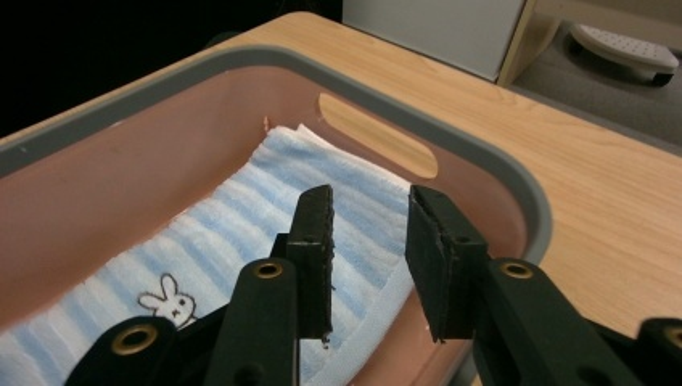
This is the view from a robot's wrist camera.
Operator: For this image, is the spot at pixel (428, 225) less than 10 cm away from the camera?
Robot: Yep.
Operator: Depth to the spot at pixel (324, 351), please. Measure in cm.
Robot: The camera is 15.6 cm from the spot at pixel (324, 351).
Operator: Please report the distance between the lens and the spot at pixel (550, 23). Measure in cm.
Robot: 135.9 cm, roughly.
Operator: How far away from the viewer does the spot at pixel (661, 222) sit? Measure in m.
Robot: Depth: 0.230 m.
